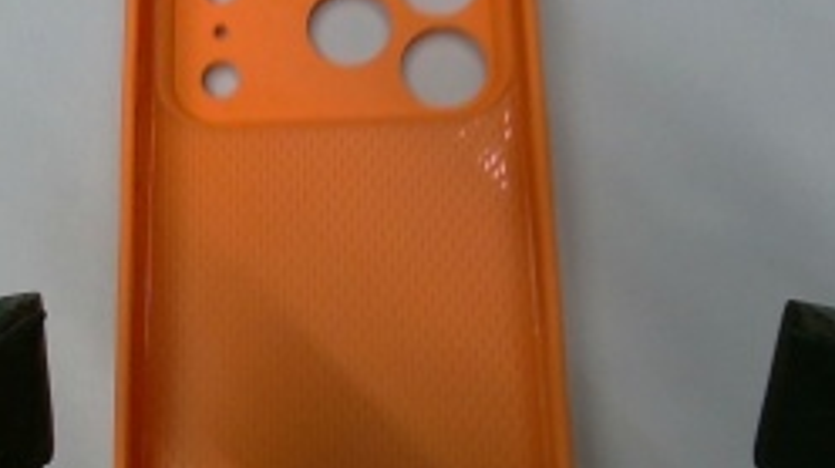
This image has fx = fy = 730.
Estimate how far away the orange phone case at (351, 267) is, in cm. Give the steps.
True size ≈ 7.8 cm
Edges: (119, 267), (557, 267)
Apparent size = 557 − 119 = 438 px
Depth = focal length × true size ÷ apparent size = 730 × 7.8 ÷ 438 = 13.0 cm
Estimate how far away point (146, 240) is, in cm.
13.8
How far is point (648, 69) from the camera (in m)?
0.138
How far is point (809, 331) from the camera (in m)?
0.078
